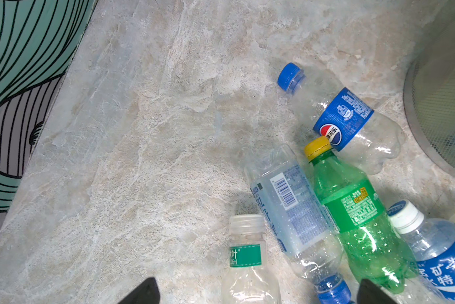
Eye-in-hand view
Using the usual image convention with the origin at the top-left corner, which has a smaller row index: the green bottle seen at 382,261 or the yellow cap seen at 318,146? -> the yellow cap
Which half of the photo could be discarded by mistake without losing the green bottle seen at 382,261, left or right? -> left
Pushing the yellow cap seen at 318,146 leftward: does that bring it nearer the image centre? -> yes
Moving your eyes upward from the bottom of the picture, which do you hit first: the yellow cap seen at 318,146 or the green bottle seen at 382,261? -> the green bottle
